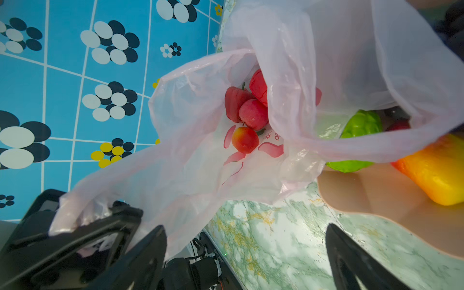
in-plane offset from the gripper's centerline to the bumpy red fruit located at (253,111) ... right 0.8 inches, up 0.1 inches
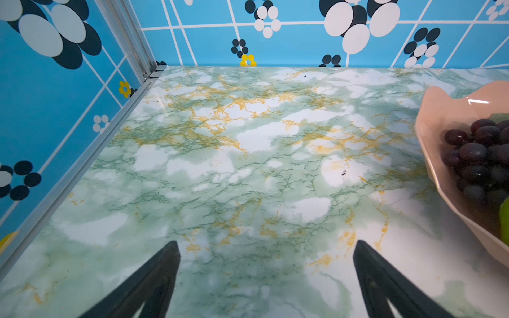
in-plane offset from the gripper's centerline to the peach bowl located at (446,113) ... right 8.8 inches, up 0.9 inches
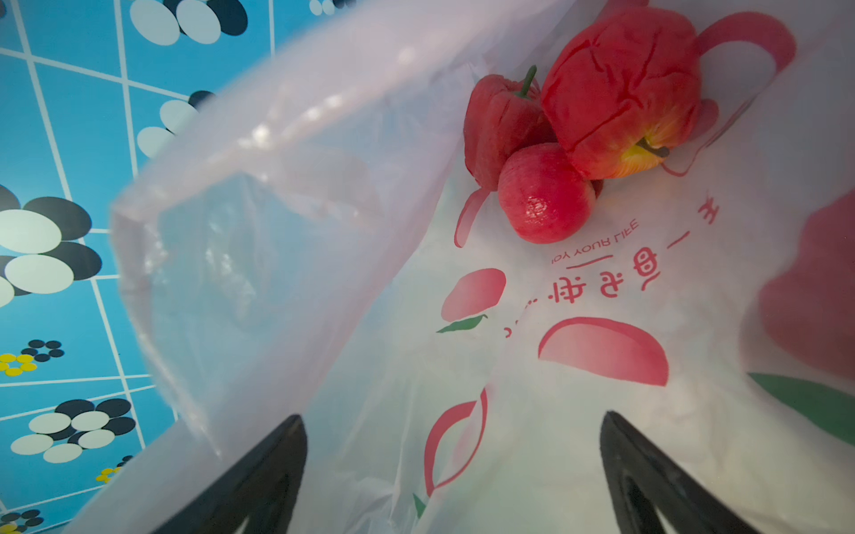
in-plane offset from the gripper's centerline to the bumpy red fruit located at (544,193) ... right 2.2 inches, up 1.6 inches
